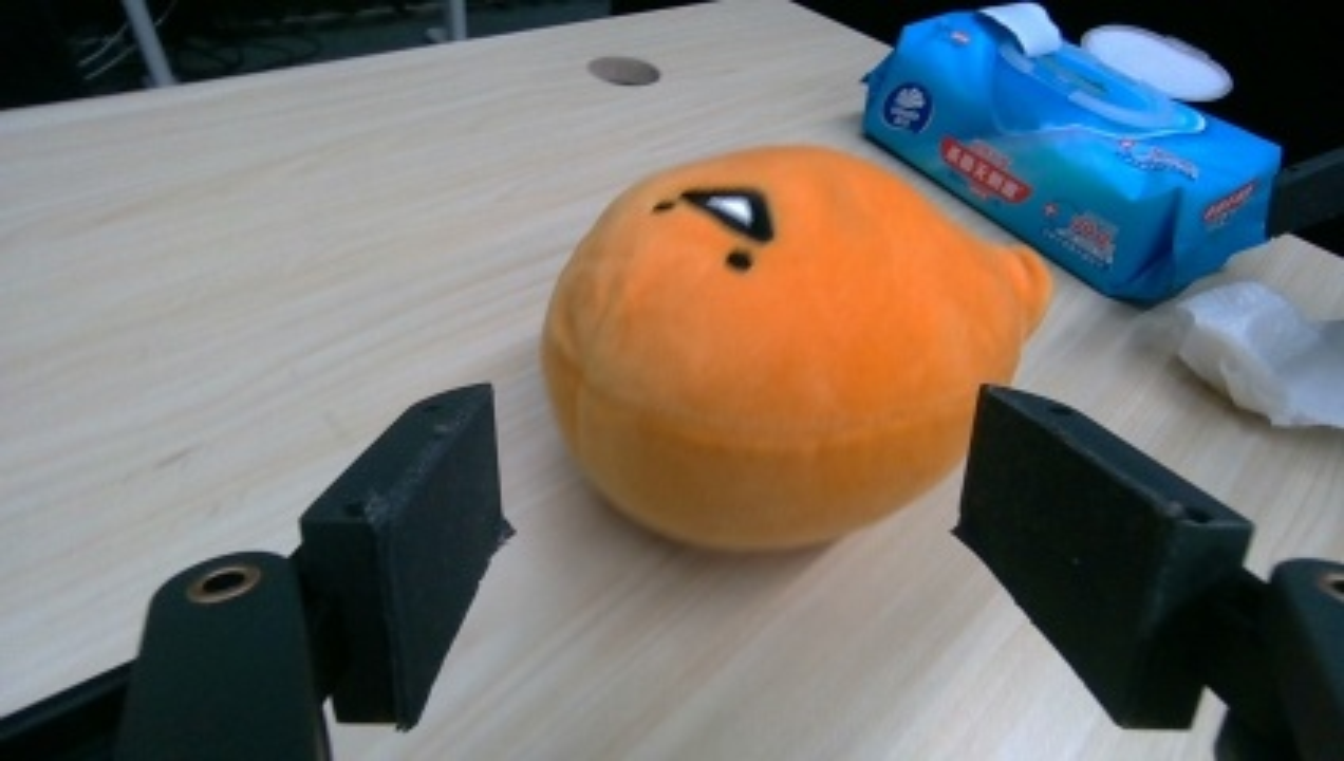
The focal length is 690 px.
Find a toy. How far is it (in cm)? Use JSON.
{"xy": [784, 340], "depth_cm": 15.0}
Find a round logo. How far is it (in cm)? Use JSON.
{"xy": [908, 106], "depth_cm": 40.3}
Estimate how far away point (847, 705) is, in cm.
19.0
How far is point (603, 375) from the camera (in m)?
0.157
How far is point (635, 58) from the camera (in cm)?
48.1
